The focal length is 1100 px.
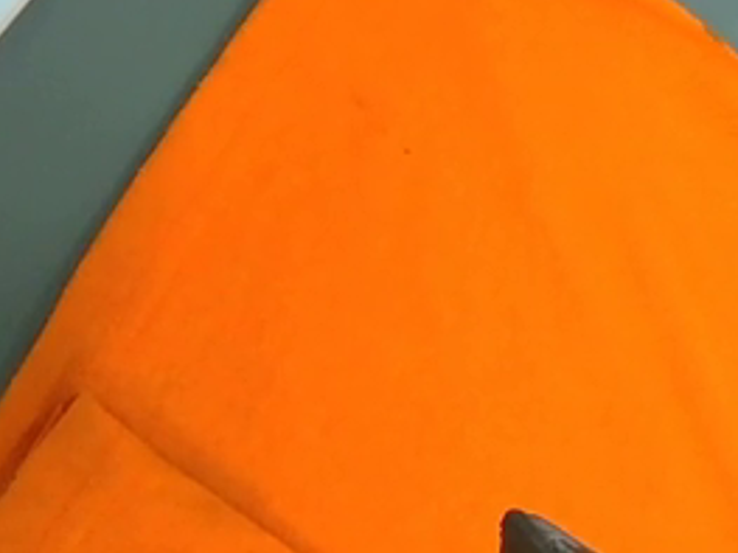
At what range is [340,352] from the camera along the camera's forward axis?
277 millimetres

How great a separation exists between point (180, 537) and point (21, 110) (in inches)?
4.19

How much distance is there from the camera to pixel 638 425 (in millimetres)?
312

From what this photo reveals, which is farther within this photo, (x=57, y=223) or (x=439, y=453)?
(x=439, y=453)

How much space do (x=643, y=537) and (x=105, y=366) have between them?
0.156 meters

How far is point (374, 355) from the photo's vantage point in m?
0.281

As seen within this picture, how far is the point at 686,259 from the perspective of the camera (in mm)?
333

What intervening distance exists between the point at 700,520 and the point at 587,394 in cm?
5.0

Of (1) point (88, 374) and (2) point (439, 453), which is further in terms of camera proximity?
(2) point (439, 453)

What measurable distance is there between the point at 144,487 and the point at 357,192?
0.095 metres

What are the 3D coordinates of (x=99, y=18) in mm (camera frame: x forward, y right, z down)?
(269, -66, -62)

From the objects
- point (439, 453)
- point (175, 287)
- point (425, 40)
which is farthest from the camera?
point (425, 40)

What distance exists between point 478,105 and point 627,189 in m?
0.052

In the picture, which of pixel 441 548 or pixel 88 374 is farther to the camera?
pixel 441 548

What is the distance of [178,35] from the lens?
27.7 centimetres

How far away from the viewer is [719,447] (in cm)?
32.3

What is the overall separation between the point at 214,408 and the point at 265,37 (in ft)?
0.318

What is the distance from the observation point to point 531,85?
1.055 ft

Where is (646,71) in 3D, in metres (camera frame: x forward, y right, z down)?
(0.341, 0.080, -0.059)

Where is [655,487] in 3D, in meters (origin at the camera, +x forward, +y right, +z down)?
(0.310, 0.078, 0.059)

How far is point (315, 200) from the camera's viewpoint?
283mm

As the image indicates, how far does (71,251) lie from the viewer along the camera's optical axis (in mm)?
253

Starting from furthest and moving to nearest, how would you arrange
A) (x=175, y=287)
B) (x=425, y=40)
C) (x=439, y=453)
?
1. (x=425, y=40)
2. (x=439, y=453)
3. (x=175, y=287)
